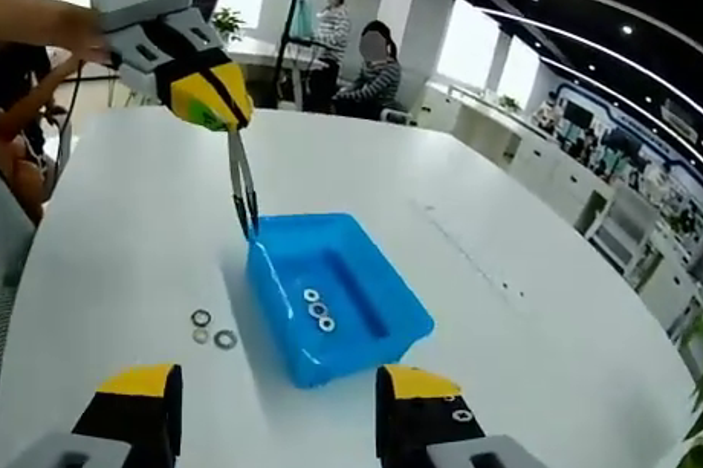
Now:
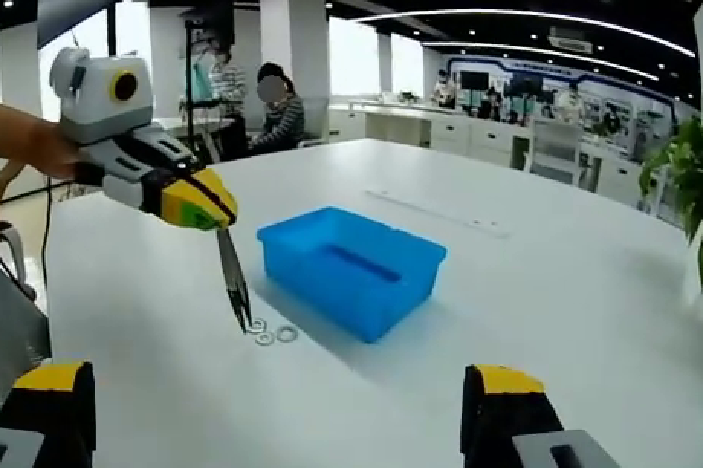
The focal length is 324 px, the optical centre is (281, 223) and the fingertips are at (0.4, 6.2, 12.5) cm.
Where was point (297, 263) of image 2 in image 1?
[269, 274]
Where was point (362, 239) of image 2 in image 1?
[364, 265]
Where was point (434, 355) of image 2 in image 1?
[360, 428]
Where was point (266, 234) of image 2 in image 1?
[258, 227]
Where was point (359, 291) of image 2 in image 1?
[314, 332]
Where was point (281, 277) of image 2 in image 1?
[256, 275]
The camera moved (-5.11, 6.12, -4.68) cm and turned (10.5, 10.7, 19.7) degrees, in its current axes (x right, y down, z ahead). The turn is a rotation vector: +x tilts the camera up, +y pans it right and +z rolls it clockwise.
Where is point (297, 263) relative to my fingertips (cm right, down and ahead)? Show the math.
In image 1: (269, 274)
Lens distortion: small
Without the rotation = (269, 274) rotated by (-10.5, -10.7, -19.7) degrees = (236, 350)
Parallax in y = 350 - 263 = 87 px
Pixels from centre = 350 - 223 = 127 px
Depth = (focal length * move down - pixels from centre * move ahead) / parallax = (324 * 6.12 - 127 * (-4.68)) / 87 = (1982.88 - (-594.36)) / 87 = 2577.24 / 87 = 29.6 cm
Right of the camera = (x - centre x) * depth / focal length = (297 - 281) * 29.6 / 324 = 1.5 cm
Down from the camera = (y - centre y) * depth / focal length = (263 - 223) * 29.6 / 324 = 3.7 cm
Offset = (right, down, depth) - fingertips = (1.5, 3.7, 29.6) - (0.4, 6.2, 12.5) = (1.1, -2.5, 17.1) cm
Between the fingers? no
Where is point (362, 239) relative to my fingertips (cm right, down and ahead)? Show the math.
In image 1: (364, 265)
Lens distortion: small
Without the rotation = (364, 265) rotated by (-10.5, -10.7, -19.7) degrees = (324, 303)
Parallax in y = 303 - 239 = 64 px
Pixels from centre = 303 - 223 = 80 px
Depth = (focal length * move down - pixels from centre * move ahead) / parallax = (324 * 6.12 - 80 * (-4.68)) / 64 = (1982.88 - (-374.4)) / 64 = 2357.28 / 64 = 36.8 cm
Right of the camera: about 9.5 cm
Down from the camera: about 1.8 cm
Offset = (right, down, depth) - fingertips = (9.5, 1.8, 36.8) - (0.4, 6.2, 12.5) = (9.1, -4.4, 24.3) cm
Between the fingers? no
